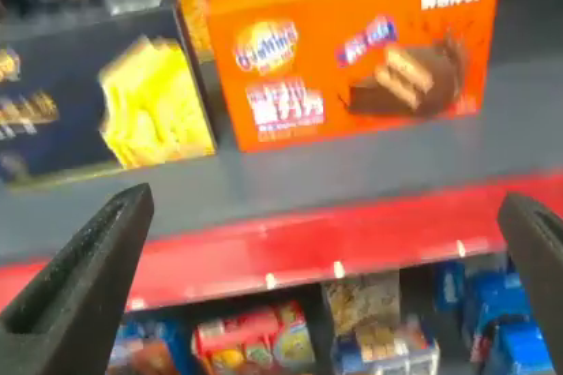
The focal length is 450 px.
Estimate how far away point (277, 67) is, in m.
0.281
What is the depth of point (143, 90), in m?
0.286
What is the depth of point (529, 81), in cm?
34.1
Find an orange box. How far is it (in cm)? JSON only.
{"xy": [352, 53], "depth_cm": 28.0}
